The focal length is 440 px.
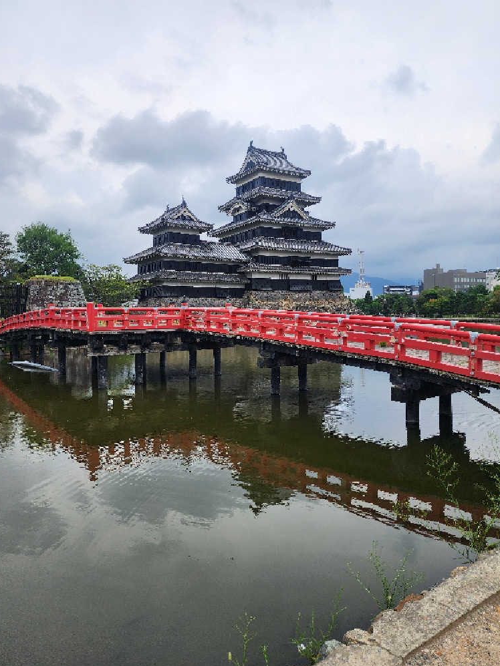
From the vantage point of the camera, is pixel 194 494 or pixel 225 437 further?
pixel 225 437

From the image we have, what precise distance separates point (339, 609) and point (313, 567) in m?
0.96

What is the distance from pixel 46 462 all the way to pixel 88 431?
111 inches

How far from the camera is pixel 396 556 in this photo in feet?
23.0

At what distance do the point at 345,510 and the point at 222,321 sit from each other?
1115cm

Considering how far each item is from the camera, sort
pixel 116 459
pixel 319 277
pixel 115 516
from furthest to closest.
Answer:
1. pixel 319 277
2. pixel 116 459
3. pixel 115 516

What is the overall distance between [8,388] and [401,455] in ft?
61.7

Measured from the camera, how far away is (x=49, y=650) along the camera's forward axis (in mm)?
5243

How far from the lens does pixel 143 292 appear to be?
140 ft

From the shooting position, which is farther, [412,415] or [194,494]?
[412,415]

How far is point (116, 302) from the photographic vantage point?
42826 mm

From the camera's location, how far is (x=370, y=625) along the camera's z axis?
511 cm

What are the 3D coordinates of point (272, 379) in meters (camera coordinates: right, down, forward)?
(0.94, 1.96, 18.74)

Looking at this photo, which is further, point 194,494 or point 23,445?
point 23,445

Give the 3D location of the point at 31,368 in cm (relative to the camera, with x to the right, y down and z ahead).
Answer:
(-1355, 218, 2770)

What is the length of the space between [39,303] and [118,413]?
2293 centimetres

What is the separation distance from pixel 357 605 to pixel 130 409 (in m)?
12.8

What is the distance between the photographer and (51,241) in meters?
56.4

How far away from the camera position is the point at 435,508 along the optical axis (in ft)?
28.3

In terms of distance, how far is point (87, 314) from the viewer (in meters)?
19.7

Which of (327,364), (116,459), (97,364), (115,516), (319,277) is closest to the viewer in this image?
(115,516)

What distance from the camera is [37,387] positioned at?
2209 centimetres

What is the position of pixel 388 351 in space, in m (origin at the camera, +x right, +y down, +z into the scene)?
(3.88, 0.50, 12.43)
